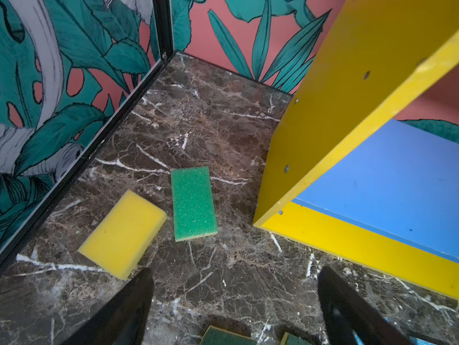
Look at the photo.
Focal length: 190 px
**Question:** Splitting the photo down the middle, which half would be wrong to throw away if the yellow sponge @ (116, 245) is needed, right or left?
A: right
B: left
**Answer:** B

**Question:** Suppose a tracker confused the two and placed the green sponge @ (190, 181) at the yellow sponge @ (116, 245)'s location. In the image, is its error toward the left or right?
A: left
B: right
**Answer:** A

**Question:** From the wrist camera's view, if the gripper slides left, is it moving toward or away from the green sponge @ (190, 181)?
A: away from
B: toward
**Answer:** B

